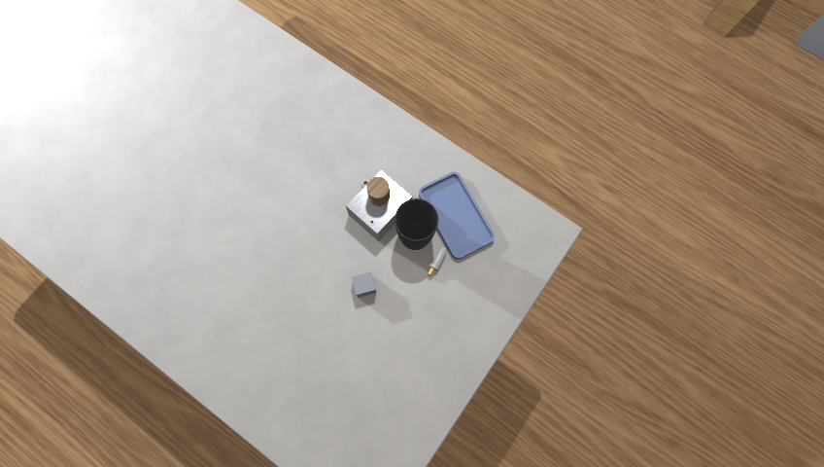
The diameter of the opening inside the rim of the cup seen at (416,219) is 0.06 m.
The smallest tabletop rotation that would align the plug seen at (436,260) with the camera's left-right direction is 62 deg.
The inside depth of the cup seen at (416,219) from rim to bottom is 0.09 m.
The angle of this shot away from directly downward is 15 deg.
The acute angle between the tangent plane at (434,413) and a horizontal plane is 0 deg.
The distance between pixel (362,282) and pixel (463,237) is 0.19 m.
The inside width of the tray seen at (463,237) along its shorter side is 0.07 m.
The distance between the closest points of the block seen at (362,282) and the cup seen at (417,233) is 0.07 m.
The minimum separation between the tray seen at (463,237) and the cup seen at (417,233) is 0.01 m.
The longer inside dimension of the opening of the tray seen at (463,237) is 0.13 m.
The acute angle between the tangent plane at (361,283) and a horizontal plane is 0 deg.
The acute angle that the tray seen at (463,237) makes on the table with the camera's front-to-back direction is 31 deg.
